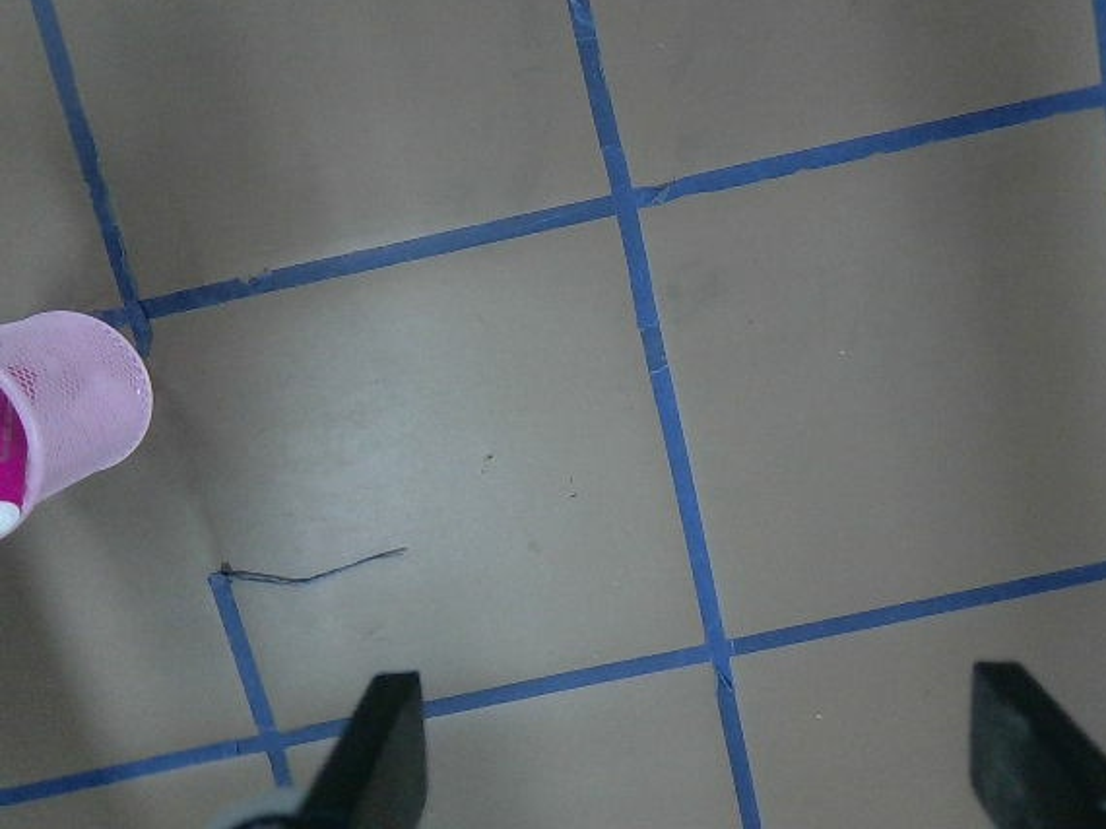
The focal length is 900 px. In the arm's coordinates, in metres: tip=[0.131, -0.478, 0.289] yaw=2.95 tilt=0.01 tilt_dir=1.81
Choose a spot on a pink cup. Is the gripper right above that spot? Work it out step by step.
Pink cup: at (74, 383)
Where the gripper would land: (648, 409)
Offset right in the picture ≈ -0.248 m
Offset up in the picture ≈ 0.027 m
Picture right, in the arm's axes = (cos(yaw), sin(yaw)) = (cos(2.95), sin(2.95)) = (-0.982, 0.190)
Picture up, in the arm's axes = (-sin(yaw), cos(yaw)) = (-0.190, -0.982)
Move = offset right · picture right + offset up · picture up = -0.248 · (-0.982, 0.190) + 0.027 · (-0.190, -0.982) = (0.238, -0.074) m
Goal = tip + move = (0.131, -0.478) + (0.238, -0.074) = (0.369, -0.552) m
Length of the move = √(0.238² + (-0.074)²) = 0.249 m
Lined up (within 0.02 m)? 0.249 ≥ 0.02, so no
